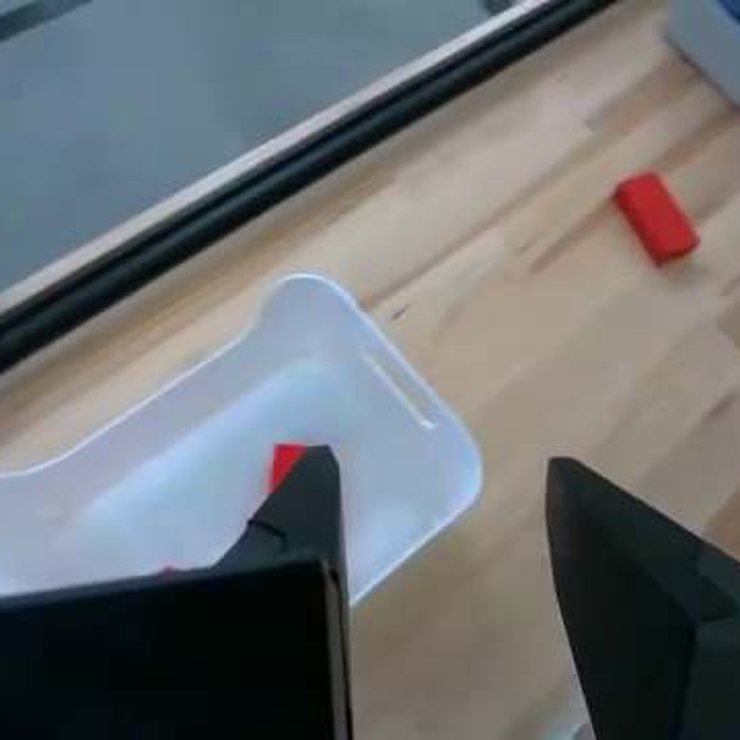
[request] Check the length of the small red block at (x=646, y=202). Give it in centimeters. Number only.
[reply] 6.4
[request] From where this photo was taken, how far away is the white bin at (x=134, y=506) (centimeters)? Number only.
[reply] 34.4
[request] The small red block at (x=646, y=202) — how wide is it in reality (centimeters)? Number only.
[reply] 3.4
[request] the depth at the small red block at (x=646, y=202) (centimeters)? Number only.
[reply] 43.9
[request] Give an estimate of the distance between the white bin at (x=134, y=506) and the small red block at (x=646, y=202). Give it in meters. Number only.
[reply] 0.359
